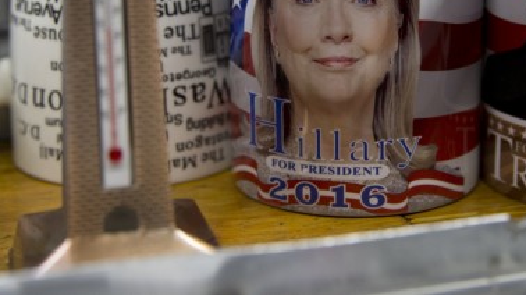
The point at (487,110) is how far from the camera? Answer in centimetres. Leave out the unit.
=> 48.7
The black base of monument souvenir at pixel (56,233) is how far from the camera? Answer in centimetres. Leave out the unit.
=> 41.9
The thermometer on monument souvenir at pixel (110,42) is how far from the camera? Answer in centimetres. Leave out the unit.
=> 37.9
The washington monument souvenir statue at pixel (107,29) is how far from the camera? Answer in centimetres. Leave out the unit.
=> 37.8
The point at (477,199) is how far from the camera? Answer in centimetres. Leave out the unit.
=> 48.3
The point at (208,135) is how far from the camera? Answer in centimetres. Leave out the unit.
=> 50.2
